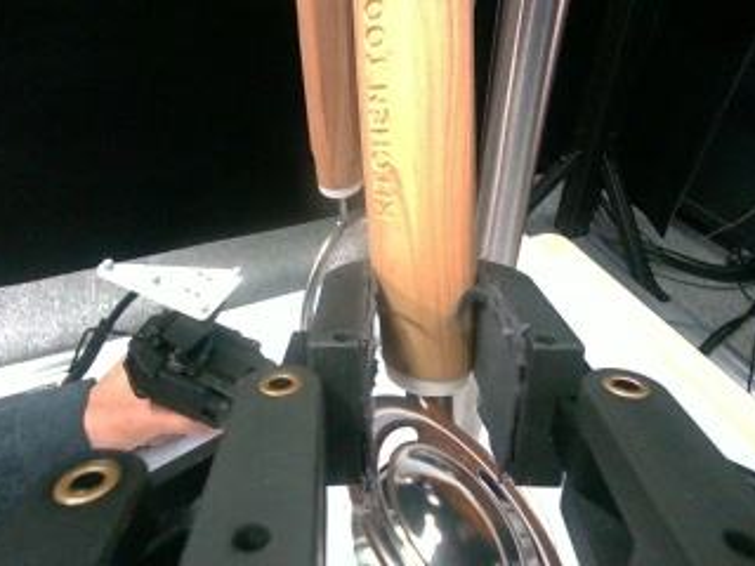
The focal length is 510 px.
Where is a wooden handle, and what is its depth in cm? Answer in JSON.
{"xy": [411, 31], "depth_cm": 8.4}
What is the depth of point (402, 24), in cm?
8.4
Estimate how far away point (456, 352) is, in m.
0.102
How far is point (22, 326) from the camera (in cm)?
138.0
